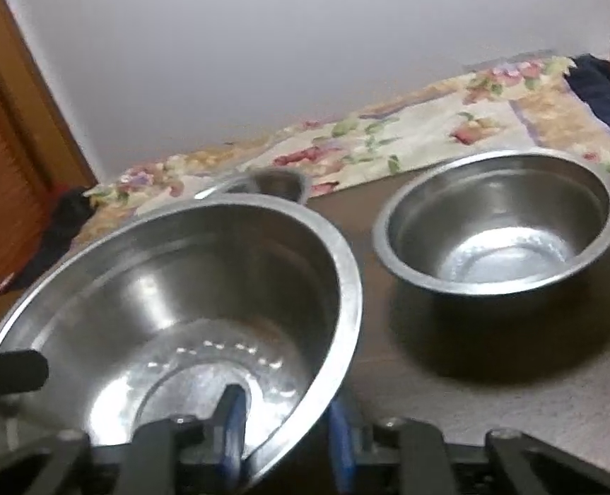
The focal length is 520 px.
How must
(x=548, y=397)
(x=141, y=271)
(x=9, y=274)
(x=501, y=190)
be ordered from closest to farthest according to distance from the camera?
(x=548, y=397), (x=141, y=271), (x=501, y=190), (x=9, y=274)

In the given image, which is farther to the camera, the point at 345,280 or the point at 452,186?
the point at 452,186

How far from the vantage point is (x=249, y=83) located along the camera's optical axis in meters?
2.155

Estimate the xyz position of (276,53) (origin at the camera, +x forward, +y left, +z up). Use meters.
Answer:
(2.071, 0.113, 0.808)

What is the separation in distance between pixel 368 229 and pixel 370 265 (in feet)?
0.140

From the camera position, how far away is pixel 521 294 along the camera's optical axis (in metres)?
0.198

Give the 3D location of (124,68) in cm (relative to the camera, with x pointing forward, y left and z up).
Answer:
(216.7, 80.6, 81.7)

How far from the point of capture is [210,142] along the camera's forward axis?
232.4cm

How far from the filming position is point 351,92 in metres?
2.129

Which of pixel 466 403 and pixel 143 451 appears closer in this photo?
pixel 143 451

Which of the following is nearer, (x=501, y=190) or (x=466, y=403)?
(x=466, y=403)

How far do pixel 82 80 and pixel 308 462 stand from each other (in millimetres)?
2441

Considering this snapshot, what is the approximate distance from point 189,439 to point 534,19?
221.8 cm

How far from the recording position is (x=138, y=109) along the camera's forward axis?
89.42 inches

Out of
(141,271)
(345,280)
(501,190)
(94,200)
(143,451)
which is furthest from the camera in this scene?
(94,200)

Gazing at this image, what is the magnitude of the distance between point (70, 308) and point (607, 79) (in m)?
1.300

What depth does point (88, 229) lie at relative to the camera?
1.294 m

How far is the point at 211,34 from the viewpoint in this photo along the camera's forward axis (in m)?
2.056

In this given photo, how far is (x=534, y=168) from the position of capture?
0.283 m

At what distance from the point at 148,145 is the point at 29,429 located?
2349mm

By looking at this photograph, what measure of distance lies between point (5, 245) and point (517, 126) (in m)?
1.283

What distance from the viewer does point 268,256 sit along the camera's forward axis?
208 millimetres

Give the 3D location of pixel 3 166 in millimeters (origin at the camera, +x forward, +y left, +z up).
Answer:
(1265, 830, 235)
